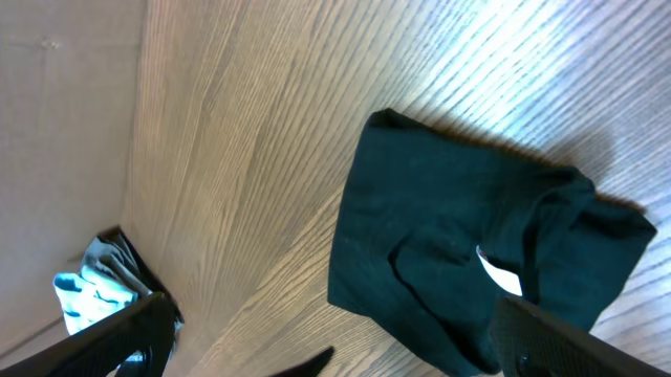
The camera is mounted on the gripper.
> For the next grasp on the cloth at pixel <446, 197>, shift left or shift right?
right
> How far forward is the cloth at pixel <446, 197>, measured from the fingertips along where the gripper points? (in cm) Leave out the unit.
15.6
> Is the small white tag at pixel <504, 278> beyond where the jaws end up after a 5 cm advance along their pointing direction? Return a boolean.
true
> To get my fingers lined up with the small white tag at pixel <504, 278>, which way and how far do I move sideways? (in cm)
right by 11.4
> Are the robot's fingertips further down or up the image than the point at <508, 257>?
down
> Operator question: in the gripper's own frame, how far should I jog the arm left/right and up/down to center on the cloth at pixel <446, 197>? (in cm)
right by 8.4, down by 4.1
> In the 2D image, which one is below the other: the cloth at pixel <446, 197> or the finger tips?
the finger tips
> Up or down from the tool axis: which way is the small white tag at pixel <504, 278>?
down
